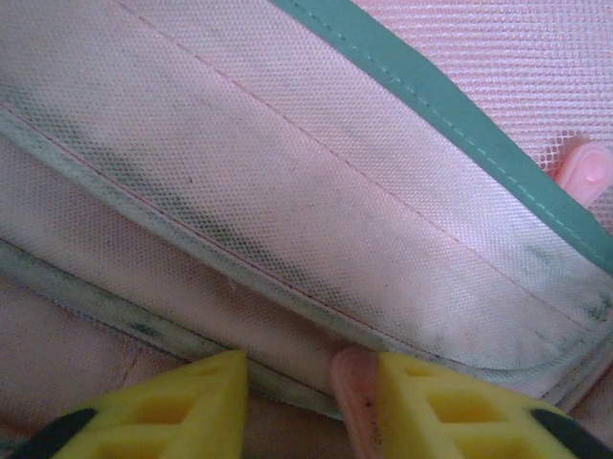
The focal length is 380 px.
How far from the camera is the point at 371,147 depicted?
0.088 meters

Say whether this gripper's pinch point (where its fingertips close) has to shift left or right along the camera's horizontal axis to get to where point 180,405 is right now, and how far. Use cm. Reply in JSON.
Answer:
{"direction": "left", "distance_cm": 2.5}

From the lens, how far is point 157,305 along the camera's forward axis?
8.9 centimetres

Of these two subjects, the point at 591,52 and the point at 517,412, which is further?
the point at 591,52

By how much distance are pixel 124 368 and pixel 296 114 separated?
71 millimetres

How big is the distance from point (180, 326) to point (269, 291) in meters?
0.023

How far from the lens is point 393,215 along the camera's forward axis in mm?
92

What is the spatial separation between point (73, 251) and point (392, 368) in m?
0.074

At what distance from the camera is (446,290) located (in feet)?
0.321

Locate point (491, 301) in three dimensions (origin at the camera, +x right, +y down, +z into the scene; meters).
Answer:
(0.051, 0.019, 0.102)

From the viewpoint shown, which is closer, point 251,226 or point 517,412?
point 517,412

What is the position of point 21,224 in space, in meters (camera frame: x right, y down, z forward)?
(-0.060, -0.002, 0.079)

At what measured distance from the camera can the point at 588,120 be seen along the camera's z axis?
0.098 m

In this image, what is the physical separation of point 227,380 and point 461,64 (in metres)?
0.088

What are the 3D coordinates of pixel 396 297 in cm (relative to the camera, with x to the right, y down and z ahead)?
(2.3, 1.7, 9.5)

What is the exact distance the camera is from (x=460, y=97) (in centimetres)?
8.9

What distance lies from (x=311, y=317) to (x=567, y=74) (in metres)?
0.090

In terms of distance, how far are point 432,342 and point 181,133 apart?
0.262 feet

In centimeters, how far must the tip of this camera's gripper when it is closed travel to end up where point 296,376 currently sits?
0.7

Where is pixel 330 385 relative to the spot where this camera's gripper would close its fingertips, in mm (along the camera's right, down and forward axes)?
(6, 7, 7)

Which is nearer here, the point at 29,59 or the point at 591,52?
the point at 29,59

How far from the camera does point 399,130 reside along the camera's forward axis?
89mm

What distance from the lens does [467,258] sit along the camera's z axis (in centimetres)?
9.8

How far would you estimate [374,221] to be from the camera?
91 mm
